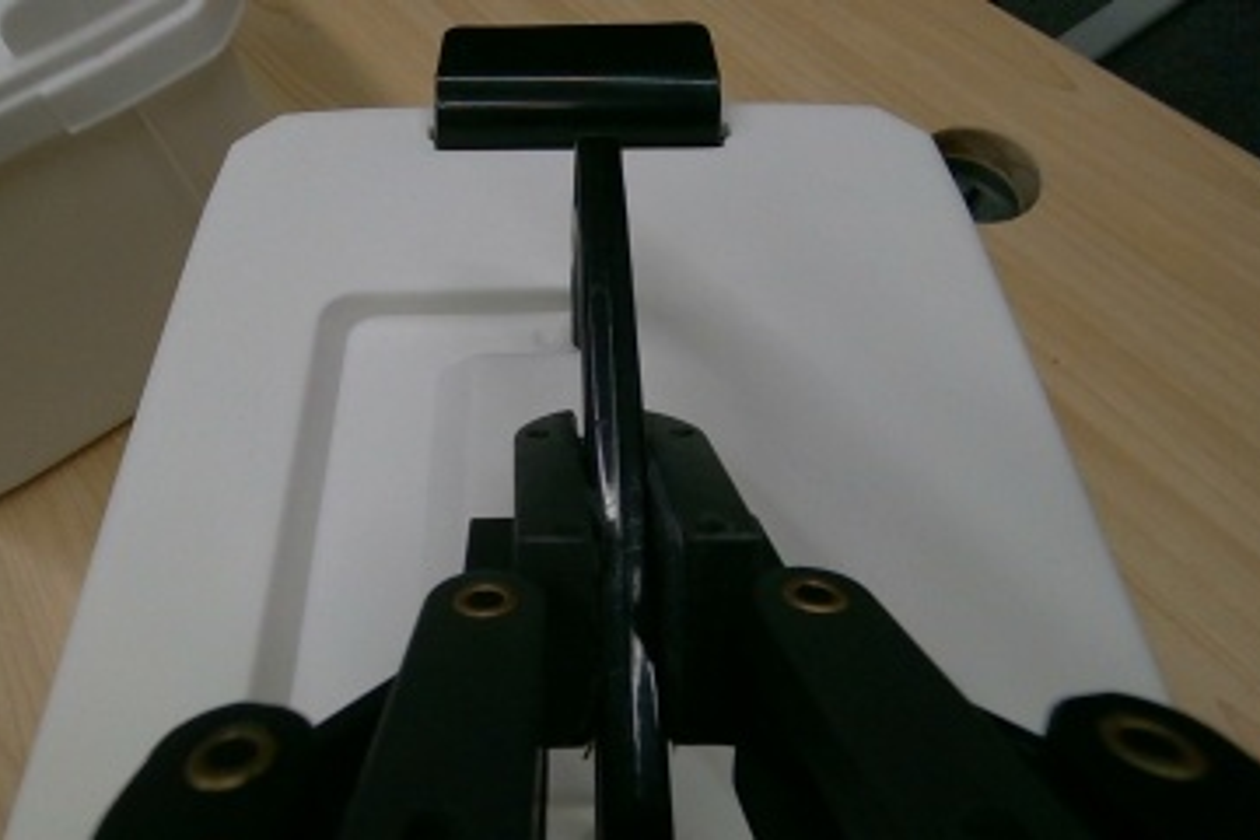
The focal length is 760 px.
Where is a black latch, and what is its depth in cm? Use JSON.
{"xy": [540, 85], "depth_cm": 13.4}
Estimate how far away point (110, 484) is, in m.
0.267
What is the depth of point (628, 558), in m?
0.087
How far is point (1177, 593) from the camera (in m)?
0.230
